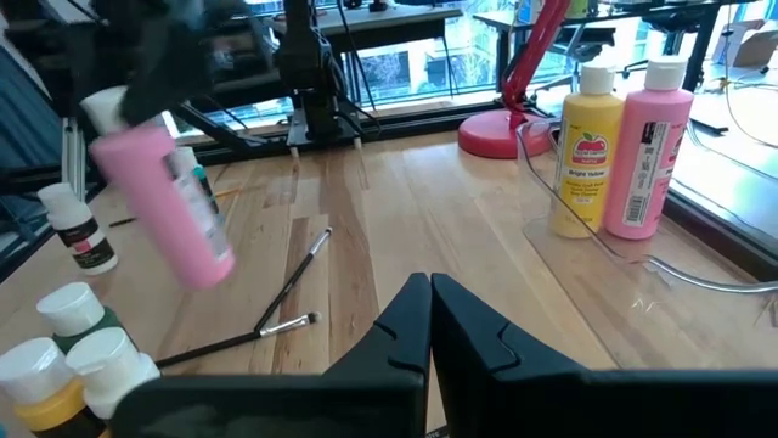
Query: Tell me which way, left or right, the TCP should go for the yellow bottle located at (586, 152).
Result: Right.
Query: How far forward of the tool tip is the yellow bottle located at (586, 152), along the tool axis?
Result: 10.0 in.
